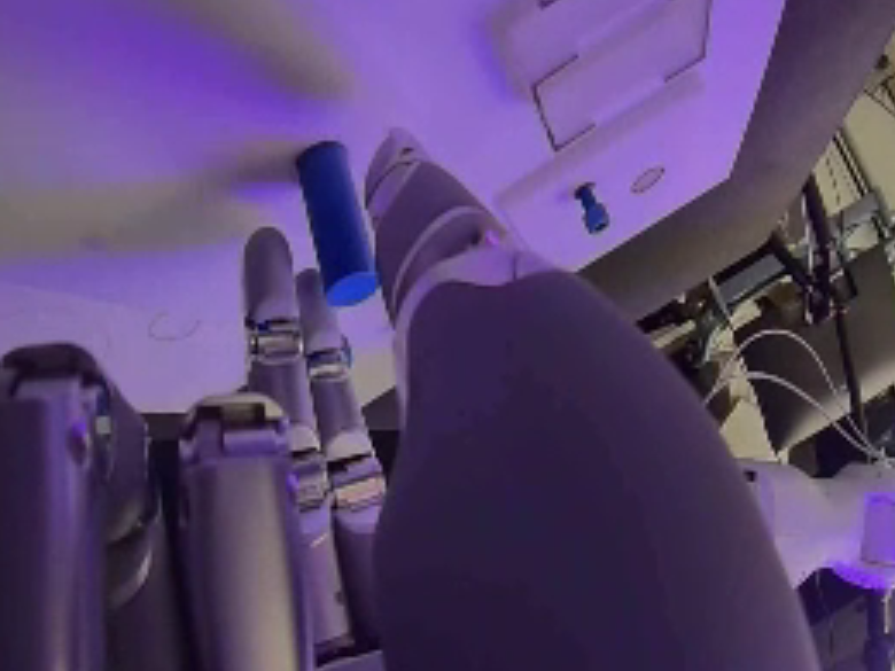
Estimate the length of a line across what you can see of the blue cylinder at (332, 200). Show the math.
Actual span ≈ 4.5 cm
Opposite edges: (320, 146), (356, 300)
Apparent span = √((356 − 320)² + (300 − 146)²) = 158 px
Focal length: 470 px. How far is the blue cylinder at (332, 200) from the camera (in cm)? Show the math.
Depth = focal length × actual span ÷ apparent span = 470 × 4.5 ÷ 158 = 13.4 cm
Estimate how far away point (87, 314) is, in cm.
16.0
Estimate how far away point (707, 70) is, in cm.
18.6
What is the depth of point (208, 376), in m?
0.24
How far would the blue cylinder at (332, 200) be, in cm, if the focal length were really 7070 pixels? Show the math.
Depth = focal length × actual span ÷ apparent span = 7070 × 4.5 ÷ 158 = 201.4 cm
